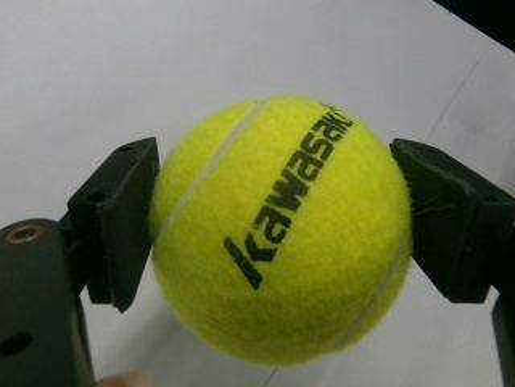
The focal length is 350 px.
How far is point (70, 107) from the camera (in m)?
0.182
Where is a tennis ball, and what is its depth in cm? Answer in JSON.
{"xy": [280, 226], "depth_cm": 7.5}
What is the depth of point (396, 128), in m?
0.246
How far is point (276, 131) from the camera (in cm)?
8.2
